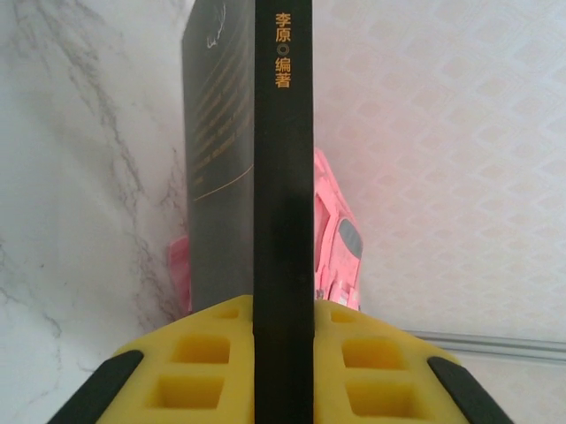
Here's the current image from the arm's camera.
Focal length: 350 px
### In terms of depth, which comes first from the camera: the spot at [53, 290] or the spot at [186, 225]? Return JSON.
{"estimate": "spot at [53, 290]"}

### Check whether the spot at [531, 70] lies at a greater depth than the spot at [63, 386]. Return JSON.
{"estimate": true}

### I'm wondering how far the spot at [53, 290] is from the spot at [485, 351]. (Unit: inches) Return JSON.
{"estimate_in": 33.0}

### Tell me the distance between the camera and the spot at [256, 320]. (Unit: inches) Return JSON.
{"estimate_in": 2.9}

### Give me the depth of the spot at [485, 351]. (Unit: inches) Return JSON.
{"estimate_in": 29.3}

### What is the distance between the camera and the spot at [420, 61]? (Unit: inches) Return JSON.
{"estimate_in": 14.9}

### Please compute the straight-line distance between the spot at [256, 320] and the spot at [63, 386]. (Unit: inches) Return JSON.
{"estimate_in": 7.9}

